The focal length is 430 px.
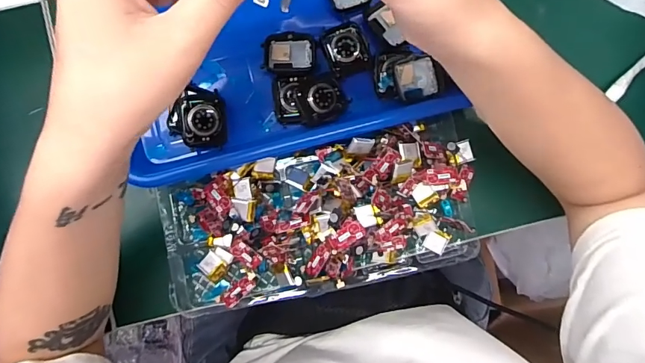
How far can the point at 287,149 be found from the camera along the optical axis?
36.7cm

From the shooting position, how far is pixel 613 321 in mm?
260

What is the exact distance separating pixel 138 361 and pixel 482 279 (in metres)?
0.694

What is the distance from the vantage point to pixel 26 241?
0.229 meters

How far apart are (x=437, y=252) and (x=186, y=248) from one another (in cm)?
21.8

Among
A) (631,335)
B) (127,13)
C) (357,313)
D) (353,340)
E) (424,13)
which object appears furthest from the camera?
(357,313)

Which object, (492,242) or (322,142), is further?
(492,242)

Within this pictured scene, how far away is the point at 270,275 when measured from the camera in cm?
37.4

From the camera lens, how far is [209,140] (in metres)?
0.353

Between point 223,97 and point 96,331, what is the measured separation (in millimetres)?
202

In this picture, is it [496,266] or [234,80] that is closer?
[234,80]

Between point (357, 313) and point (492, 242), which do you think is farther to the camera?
point (492, 242)

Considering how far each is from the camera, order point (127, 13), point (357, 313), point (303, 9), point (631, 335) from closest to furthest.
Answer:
point (127, 13) → point (631, 335) → point (303, 9) → point (357, 313)

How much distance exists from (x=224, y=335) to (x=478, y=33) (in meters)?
0.497

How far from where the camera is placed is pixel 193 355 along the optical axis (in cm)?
57.9

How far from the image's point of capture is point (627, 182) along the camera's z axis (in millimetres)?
298

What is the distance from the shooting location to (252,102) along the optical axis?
1.193 feet

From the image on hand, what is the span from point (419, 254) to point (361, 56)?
17.8 cm

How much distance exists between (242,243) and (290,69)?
14.9 cm

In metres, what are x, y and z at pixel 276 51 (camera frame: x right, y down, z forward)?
(-0.039, -0.109, 0.362)

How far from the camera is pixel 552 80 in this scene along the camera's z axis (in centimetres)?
25.3

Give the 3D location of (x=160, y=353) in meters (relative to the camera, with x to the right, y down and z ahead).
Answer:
(-0.331, 0.352, 0.880)

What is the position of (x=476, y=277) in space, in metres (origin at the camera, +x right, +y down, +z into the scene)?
(0.209, 0.130, 0.584)
